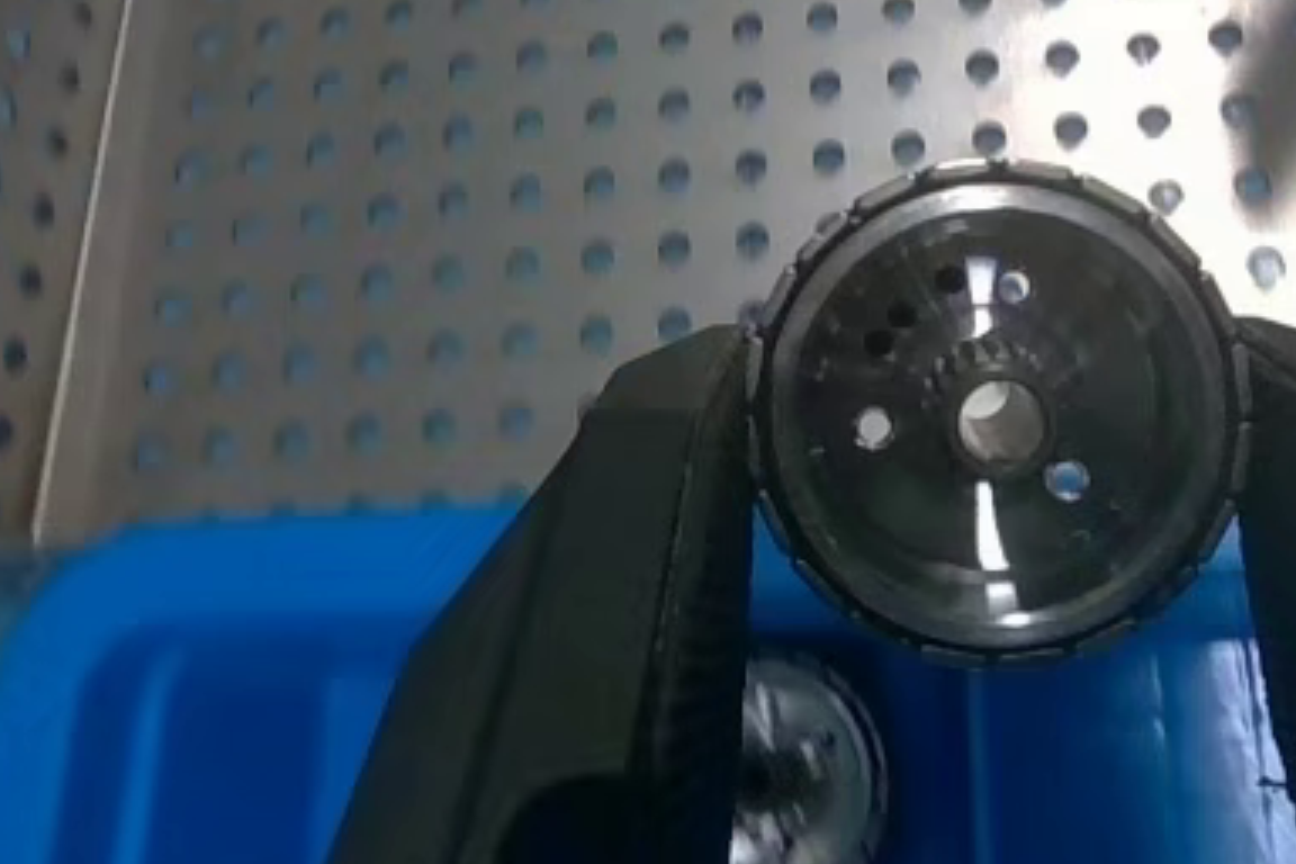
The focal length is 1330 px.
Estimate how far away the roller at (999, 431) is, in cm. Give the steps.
Physical size ≈ 3.7 cm
Edges: (999, 163), (999, 663)
Size in the image = 663 - 163 = 500 px
Depth = focal length * physical size / size in the image = 1330 * 3.7 / 500 = 9.8 cm
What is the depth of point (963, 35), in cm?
25.4
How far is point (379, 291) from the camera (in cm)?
26.0
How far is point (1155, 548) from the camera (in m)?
0.10
